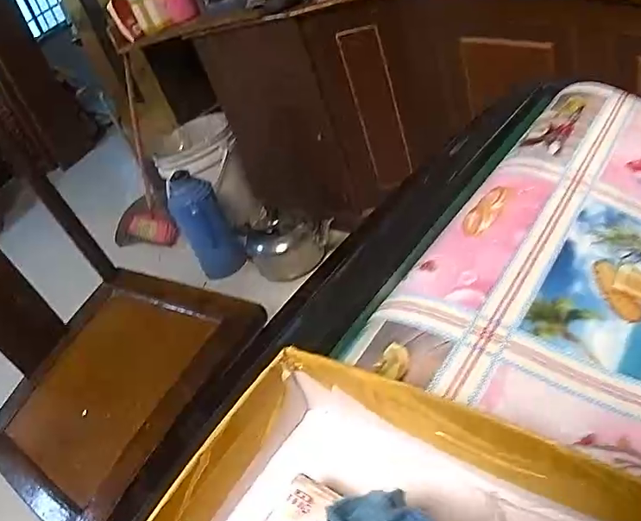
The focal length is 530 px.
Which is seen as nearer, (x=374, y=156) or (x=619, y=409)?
(x=619, y=409)

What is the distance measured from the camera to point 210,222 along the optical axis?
5.258ft

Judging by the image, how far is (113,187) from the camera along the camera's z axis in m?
2.692

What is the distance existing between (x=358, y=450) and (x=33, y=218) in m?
3.193

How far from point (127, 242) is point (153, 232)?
23.5 cm

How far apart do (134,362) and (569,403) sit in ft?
2.268

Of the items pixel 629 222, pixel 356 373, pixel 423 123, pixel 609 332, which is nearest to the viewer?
pixel 356 373

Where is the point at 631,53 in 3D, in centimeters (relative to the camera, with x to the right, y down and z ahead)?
(60.1, -46.7, 91.3)

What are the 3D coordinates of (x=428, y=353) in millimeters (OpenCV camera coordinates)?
(55, 47, 266)

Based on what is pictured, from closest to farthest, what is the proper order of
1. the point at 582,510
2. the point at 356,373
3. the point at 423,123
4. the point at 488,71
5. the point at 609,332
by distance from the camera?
1. the point at 582,510
2. the point at 356,373
3. the point at 609,332
4. the point at 488,71
5. the point at 423,123

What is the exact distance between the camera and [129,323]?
2.813ft

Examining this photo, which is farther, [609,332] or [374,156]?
[374,156]

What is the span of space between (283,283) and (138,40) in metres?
0.976

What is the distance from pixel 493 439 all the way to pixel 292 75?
1.290 meters

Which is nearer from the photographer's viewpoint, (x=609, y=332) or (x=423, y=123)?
(x=609, y=332)

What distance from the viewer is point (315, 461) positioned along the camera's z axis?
231 mm

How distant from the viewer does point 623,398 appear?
21.8cm

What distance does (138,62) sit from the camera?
1776 millimetres

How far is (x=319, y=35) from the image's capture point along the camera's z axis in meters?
1.243

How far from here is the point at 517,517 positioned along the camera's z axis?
181mm

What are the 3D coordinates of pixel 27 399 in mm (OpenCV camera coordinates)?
(-519, 208, 813)

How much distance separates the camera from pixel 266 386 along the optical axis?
0.230 m

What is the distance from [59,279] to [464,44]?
1842mm
